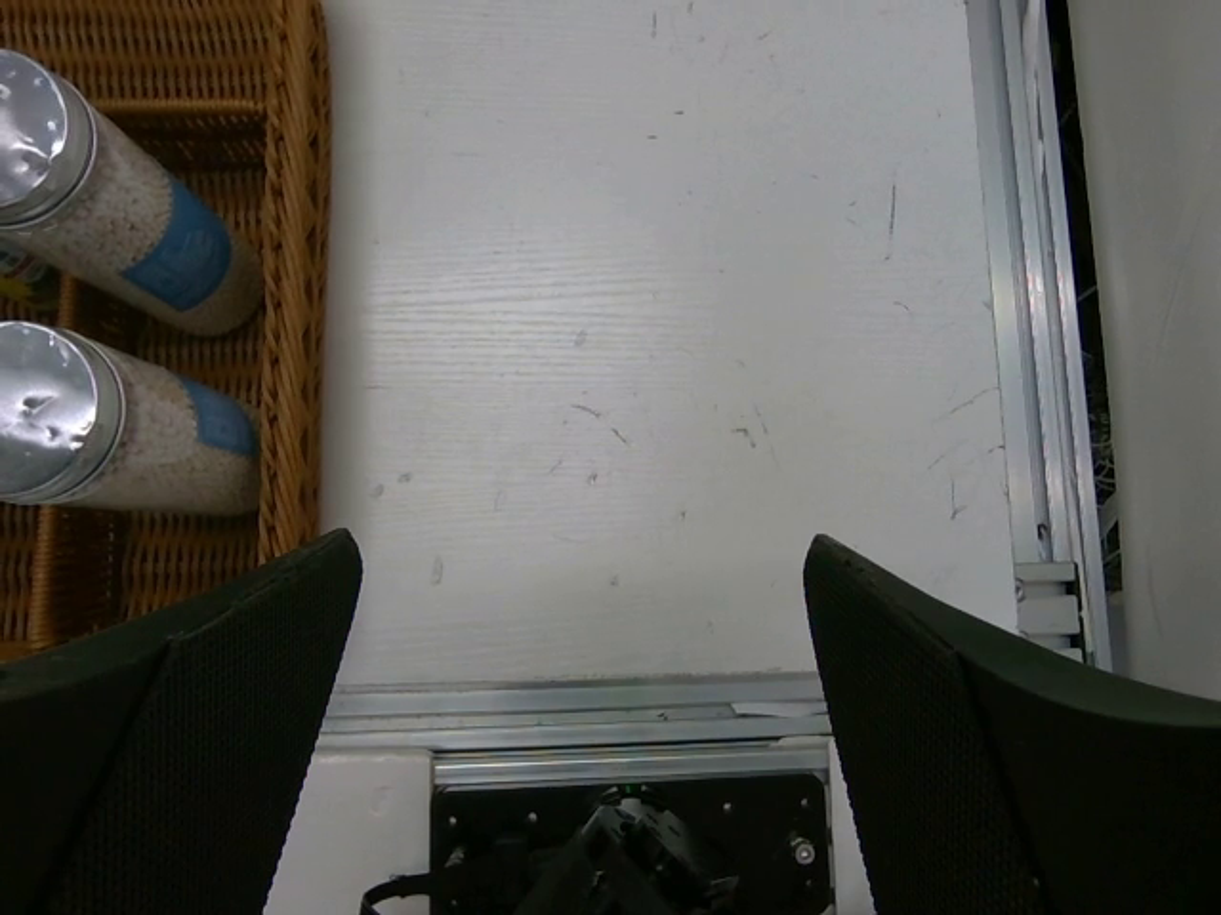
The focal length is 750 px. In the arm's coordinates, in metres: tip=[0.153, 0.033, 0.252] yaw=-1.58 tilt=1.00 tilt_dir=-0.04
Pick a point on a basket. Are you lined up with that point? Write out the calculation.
Basket: pixel (214, 84)
Going straight down, the gripper lands at: (581, 554)
Gap right in the picture ≈ -0.202 m
Gap up in the picture ≈ 0.252 m
Picture right, in the arm's axes = (cos(yaw), sin(yaw)) = (cos(-1.58), sin(-1.58)) = (-0.009, -1.000)
Picture up, in the arm's axes = (-sin(yaw), cos(yaw)) = (1.000, -0.009)
Move = gap right × picture right + gap up × picture up = -0.202 × (-0.009, -1.000) + 0.252 × (1.000, -0.009) = (0.254, 0.200) m
New position = tip + move = (0.153, 0.033) + (0.254, 0.200) = (0.407, 0.233) m
Distance to move = √(0.254² + 0.200²) = 0.323 m
Lined up (within 0.02 m)? 0.323 ≥ 0.02, so no
